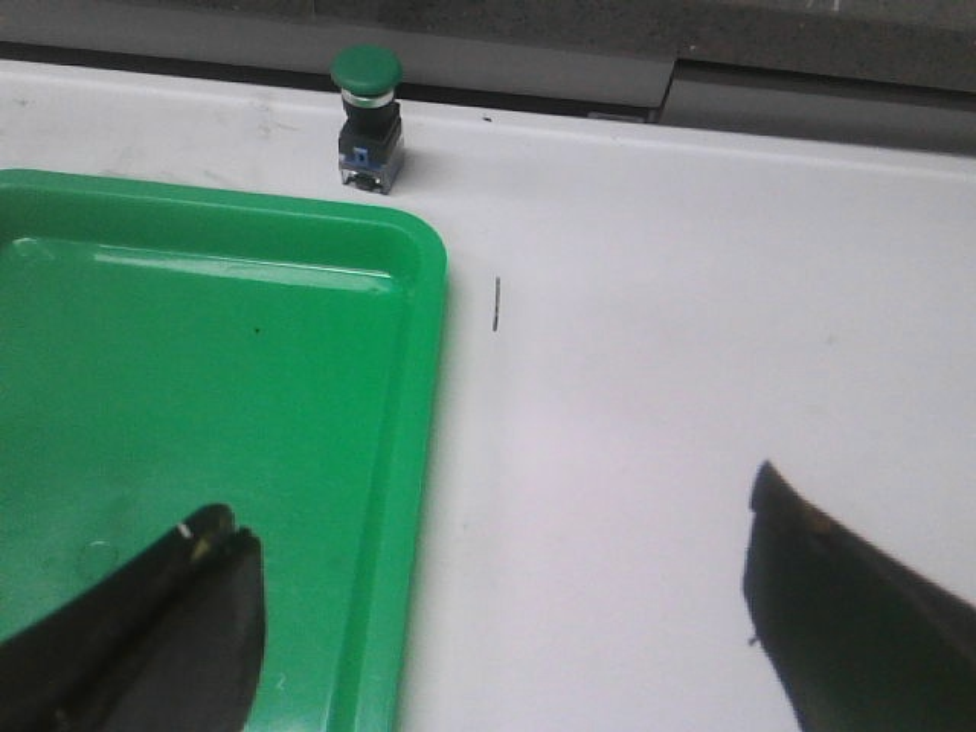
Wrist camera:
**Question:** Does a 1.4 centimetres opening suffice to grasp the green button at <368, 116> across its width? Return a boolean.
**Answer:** false

